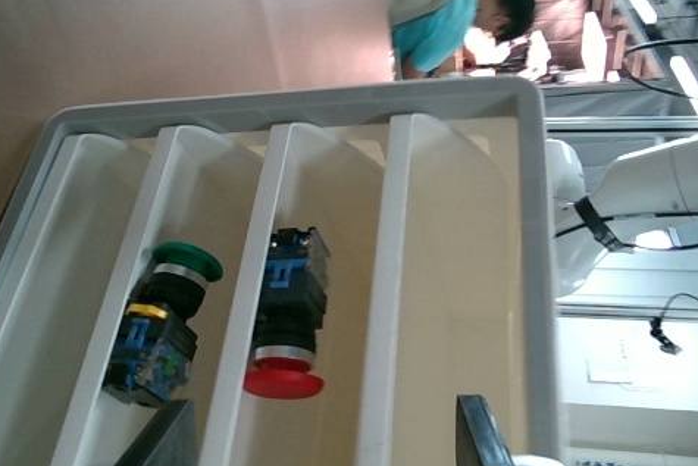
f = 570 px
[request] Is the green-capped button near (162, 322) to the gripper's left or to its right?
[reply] Pretty sure it's left.
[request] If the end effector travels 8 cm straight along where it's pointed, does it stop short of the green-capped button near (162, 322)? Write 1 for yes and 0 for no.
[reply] 1
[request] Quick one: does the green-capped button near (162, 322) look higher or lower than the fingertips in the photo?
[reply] In the photo, the green-capped button near (162, 322) appears higher than the fingertips.
